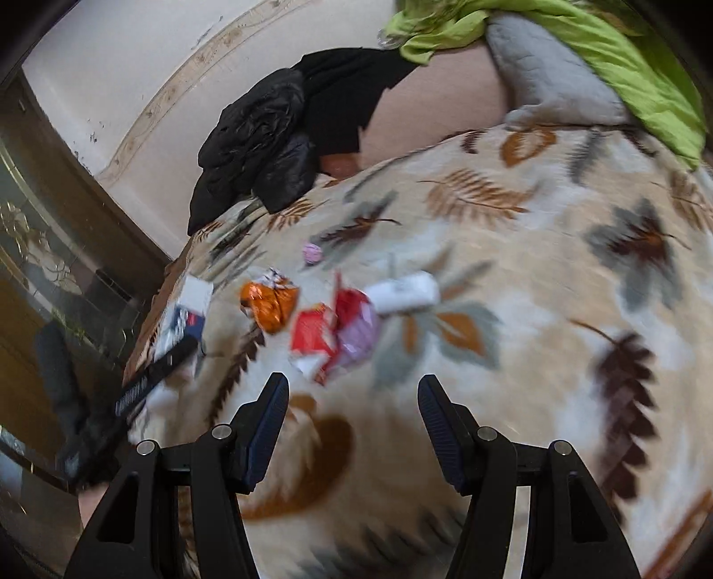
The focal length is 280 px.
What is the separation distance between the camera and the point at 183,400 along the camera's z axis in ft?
1.029

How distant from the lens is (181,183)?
2.811 feet

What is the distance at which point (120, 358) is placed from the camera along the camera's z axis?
0.739 m

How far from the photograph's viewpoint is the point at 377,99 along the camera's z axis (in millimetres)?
451

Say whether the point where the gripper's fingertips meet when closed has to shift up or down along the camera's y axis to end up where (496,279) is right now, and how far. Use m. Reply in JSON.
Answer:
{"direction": "up", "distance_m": 0.062}

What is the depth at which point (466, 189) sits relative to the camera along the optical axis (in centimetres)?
31.2

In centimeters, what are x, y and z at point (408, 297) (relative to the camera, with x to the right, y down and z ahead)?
(4.8, -0.9, 22.7)

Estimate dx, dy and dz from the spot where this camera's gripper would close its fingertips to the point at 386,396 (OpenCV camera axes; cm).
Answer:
(2.6, 3.2, 7.4)

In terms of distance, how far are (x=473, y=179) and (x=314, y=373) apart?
319 mm

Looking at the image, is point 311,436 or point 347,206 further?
point 347,206

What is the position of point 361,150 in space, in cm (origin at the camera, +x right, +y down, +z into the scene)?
(2.1, -34.1, 52.4)

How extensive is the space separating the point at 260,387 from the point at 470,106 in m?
0.630

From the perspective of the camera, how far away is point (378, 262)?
0.301m

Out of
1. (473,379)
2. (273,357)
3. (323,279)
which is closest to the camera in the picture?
(473,379)

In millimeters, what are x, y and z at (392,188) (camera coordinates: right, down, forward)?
(64, -185, 394)

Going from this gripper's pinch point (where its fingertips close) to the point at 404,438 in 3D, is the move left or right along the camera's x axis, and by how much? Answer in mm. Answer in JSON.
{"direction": "right", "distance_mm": 36}

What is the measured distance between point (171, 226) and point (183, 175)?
0.936 feet

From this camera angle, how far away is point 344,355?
8.55 inches

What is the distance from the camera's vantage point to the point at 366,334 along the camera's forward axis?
21.3 cm

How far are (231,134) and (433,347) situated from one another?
65.5cm

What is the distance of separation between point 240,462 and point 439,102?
0.631 metres

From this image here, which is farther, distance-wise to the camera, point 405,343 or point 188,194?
point 188,194

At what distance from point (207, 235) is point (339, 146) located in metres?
0.409

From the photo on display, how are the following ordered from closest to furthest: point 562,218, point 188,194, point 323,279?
point 562,218
point 323,279
point 188,194

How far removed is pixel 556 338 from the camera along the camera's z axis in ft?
0.521

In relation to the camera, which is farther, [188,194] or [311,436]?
[188,194]

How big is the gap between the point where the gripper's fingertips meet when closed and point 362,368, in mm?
103
